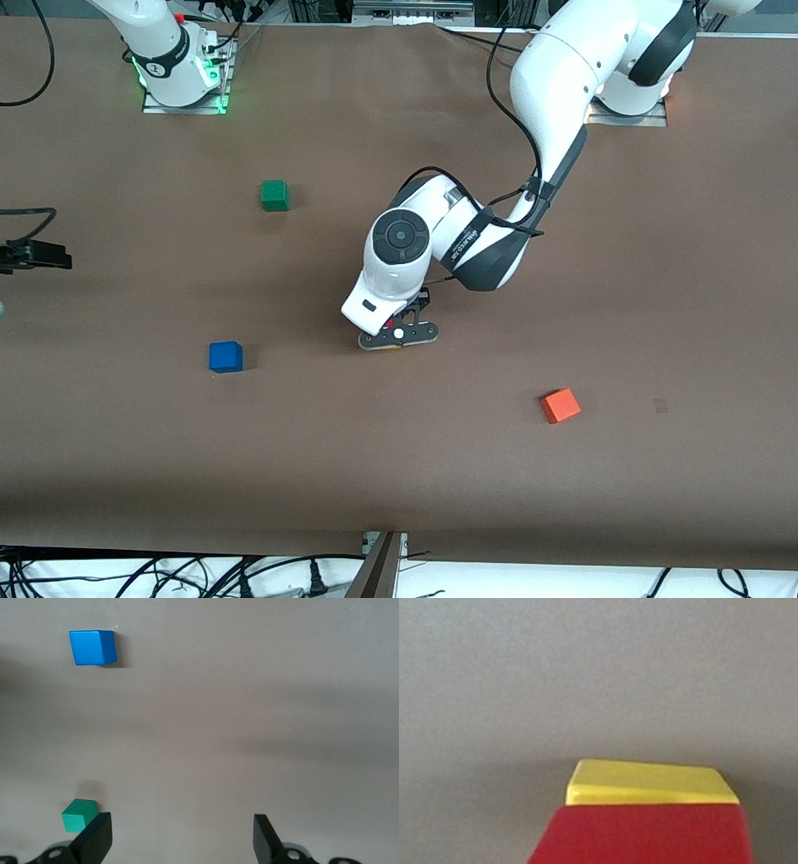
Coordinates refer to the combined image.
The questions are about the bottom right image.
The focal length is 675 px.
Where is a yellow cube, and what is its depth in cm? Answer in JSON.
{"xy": [651, 784], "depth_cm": 20.8}
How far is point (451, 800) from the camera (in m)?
0.235
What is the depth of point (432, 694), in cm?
23.0
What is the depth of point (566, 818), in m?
0.175
